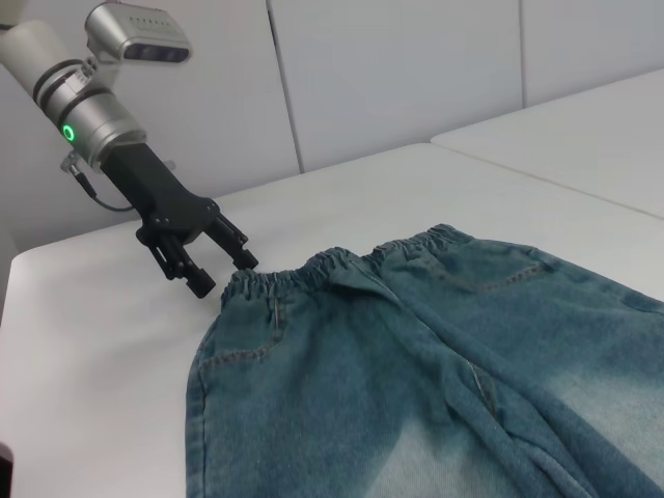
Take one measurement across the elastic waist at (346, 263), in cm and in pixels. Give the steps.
Real span: about 23.2 cm
Endpoints: (223, 294), (466, 234)
Span in the image = sqrt((466 - 223)^2 + (294 - 234)^2) = 250 px
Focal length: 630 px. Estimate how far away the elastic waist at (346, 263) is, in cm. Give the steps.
Distance from the camera = focal length * real span / span in the image = 630 * 23.2 / 250 = 58.5 cm
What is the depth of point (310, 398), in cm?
40.7
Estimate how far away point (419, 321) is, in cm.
44.9
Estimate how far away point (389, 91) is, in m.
0.90
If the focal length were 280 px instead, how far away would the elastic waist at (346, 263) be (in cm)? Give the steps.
Distance from the camera = focal length * real span / span in the image = 280 * 23.2 / 250 = 26.0 cm
